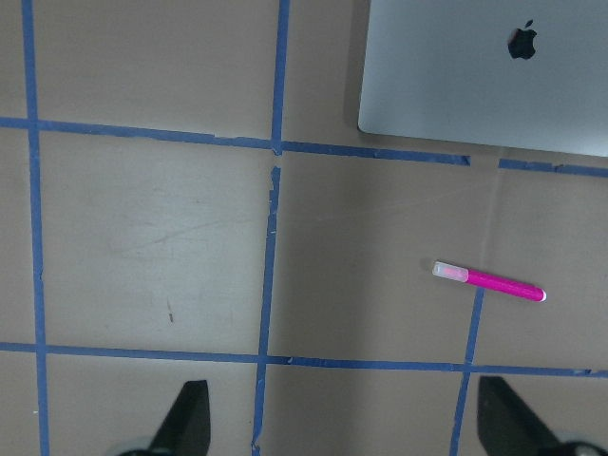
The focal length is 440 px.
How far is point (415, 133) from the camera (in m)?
0.45
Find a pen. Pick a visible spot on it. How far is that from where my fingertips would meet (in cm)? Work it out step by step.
Where the fingertips would meet: at (340, 387), depth ≈ 16.0 cm
Pen: at (488, 281), depth ≈ 49.1 cm
Ahead = object depth − fingertip depth = 49.1 − 16.0 = 33.1 cm
Right of the fingertips ≈ 19.0 cm
Down from the fingertips ≈ 0.0 cm
Straight-line distance = √(ahead² + right² + down²) = √(33.1² + 19.0² + 0.0²) = 38.2 cm
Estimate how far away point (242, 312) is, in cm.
49.0
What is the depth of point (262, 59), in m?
0.43
